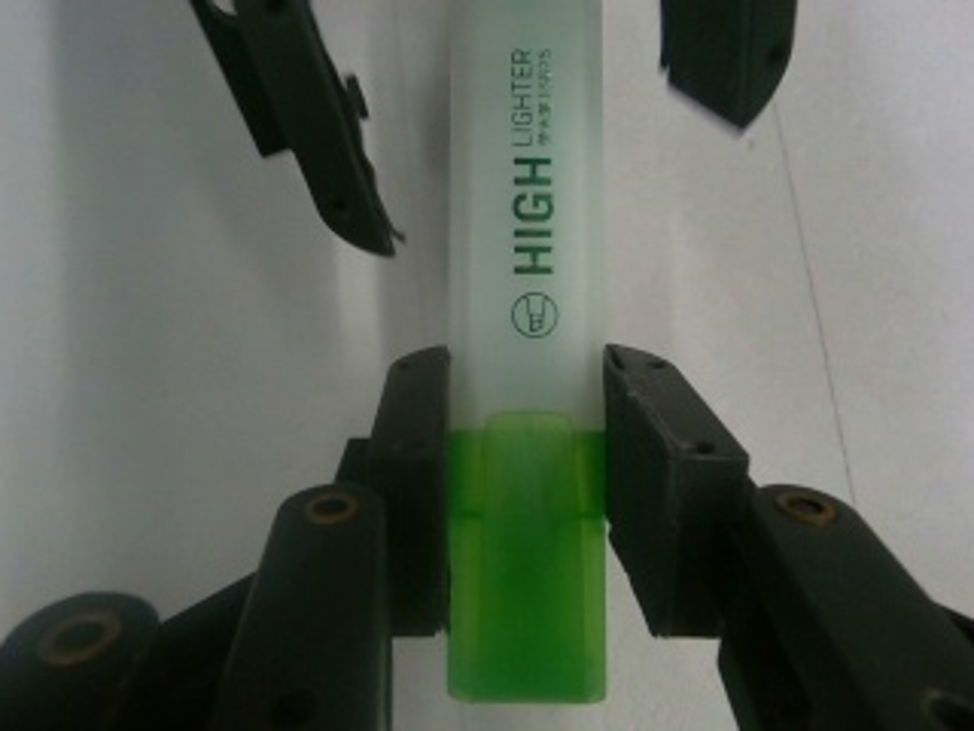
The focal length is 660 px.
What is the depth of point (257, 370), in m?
0.142
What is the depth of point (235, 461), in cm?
13.8
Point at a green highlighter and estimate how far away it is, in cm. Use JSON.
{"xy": [528, 656], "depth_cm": 7.9}
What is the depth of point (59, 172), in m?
0.145
